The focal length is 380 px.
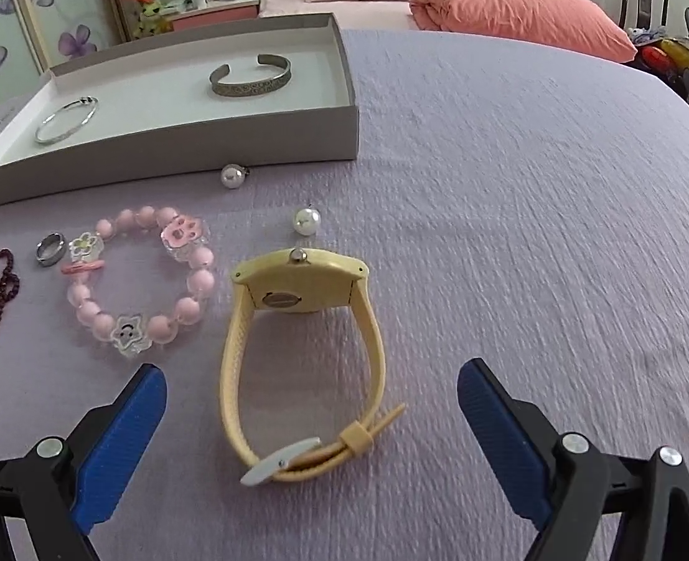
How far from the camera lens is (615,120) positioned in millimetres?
262

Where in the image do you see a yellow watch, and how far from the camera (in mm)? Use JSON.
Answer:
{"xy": [302, 353], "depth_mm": 143}

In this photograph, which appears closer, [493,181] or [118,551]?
[118,551]

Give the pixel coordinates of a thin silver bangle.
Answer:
(66,119)

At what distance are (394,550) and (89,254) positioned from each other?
7.25 inches

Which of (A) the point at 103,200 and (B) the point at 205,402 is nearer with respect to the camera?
(B) the point at 205,402

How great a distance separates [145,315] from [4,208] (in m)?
0.181

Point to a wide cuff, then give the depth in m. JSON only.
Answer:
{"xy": [251, 79], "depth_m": 0.274}

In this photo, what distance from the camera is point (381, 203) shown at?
19.0 centimetres

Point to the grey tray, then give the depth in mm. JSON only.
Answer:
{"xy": [152, 165], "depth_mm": 194}

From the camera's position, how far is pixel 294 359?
14.2cm

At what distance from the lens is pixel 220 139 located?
187 mm

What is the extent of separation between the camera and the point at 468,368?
0.351ft

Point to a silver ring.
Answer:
[52,248]

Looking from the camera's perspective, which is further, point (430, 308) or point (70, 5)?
point (70, 5)

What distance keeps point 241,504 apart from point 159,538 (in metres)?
0.034

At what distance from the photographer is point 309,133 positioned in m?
0.190

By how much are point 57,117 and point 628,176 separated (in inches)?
19.23

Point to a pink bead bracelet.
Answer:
[140, 282]

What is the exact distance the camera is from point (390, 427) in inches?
5.00

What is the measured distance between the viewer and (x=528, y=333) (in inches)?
5.79

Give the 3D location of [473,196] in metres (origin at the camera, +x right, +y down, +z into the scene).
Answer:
(0.070, -0.044, 0.194)

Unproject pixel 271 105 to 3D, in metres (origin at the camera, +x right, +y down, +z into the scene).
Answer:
(-0.050, -0.123, 0.247)
